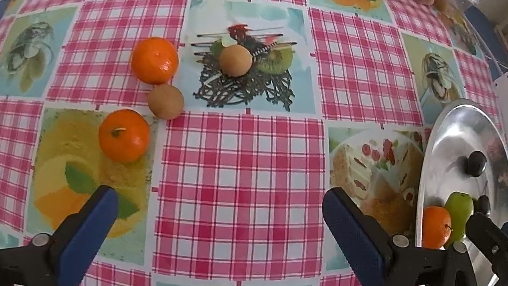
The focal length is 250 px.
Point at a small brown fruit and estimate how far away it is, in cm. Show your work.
Location: (166, 101)
Edges: (147, 101), (184, 101)
Span in the image = 184 - 147 = 37 px
Physical span: about 2.6 cm
Depth = focal length * physical span / span in the image = 250 * 2.6 / 37 = 17.6 cm
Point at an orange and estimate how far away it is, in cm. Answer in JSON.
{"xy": [154, 56], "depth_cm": 17.3}
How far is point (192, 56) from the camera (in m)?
0.208
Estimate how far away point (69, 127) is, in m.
0.182
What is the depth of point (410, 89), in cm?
20.1
